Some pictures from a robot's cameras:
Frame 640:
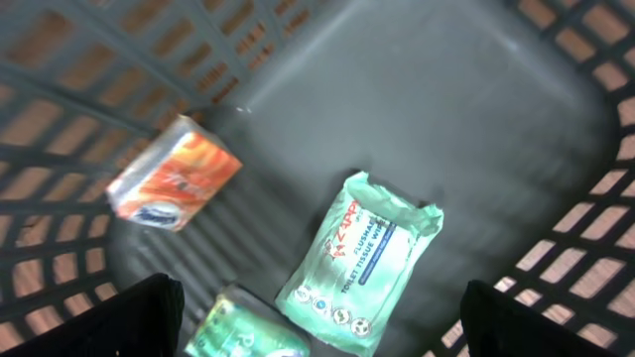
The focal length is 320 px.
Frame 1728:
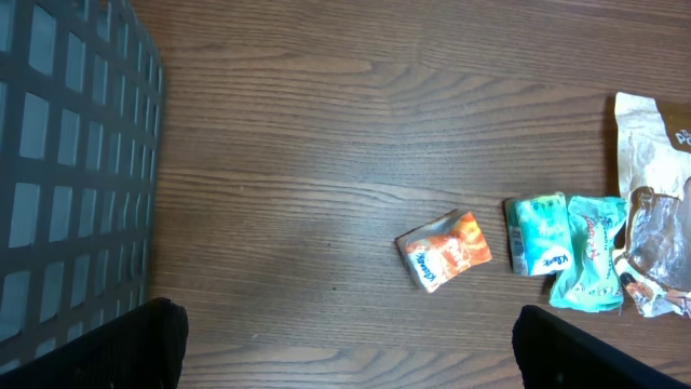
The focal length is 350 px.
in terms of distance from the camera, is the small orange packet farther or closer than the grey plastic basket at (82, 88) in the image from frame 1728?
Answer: Farther.
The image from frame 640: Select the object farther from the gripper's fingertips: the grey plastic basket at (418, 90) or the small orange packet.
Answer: The grey plastic basket.
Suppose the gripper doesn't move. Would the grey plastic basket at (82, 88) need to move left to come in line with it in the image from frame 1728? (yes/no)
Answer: No.
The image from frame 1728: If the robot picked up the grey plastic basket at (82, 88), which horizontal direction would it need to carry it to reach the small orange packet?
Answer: Right.
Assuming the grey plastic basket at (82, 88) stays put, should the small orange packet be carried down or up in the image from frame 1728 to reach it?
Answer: Up.
